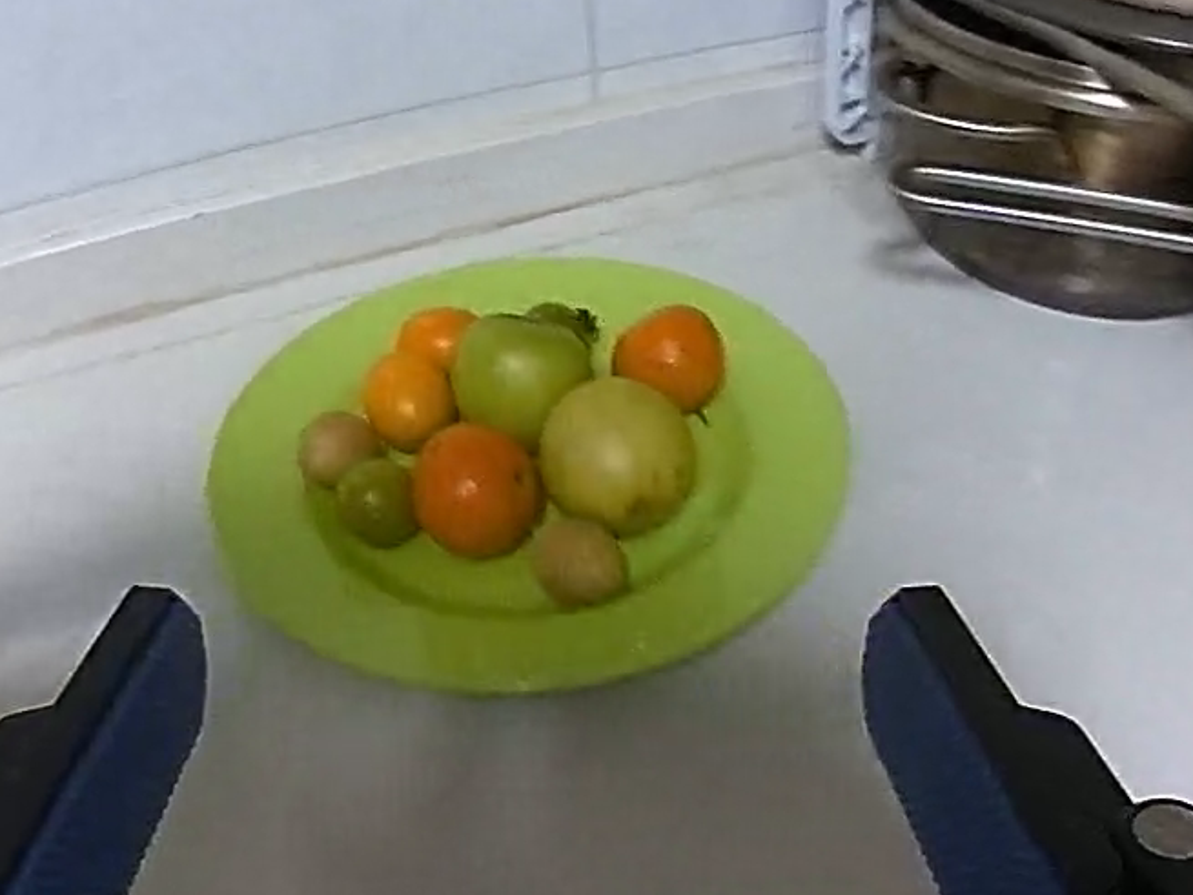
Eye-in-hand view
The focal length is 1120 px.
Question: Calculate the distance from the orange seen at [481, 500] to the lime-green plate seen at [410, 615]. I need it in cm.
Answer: 4.2

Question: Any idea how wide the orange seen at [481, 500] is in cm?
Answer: 4.2

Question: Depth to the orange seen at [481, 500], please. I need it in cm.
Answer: 34.4

